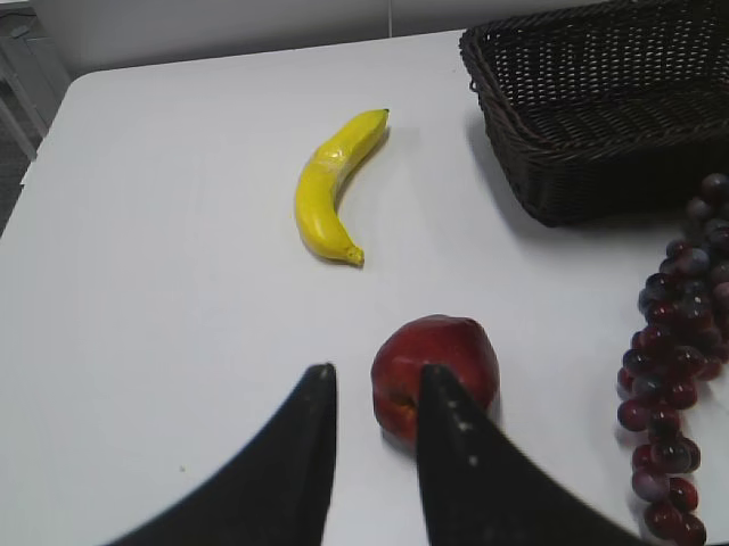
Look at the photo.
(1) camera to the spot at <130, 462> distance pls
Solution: 34.1 centimeters
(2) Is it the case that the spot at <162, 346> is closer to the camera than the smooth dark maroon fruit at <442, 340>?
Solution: no
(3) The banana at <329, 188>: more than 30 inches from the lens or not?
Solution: no
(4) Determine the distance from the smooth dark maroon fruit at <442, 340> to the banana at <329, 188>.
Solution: 18.8 centimeters
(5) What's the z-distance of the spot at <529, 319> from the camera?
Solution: 38.3 centimeters
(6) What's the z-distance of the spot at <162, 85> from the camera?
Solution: 62.0 centimeters
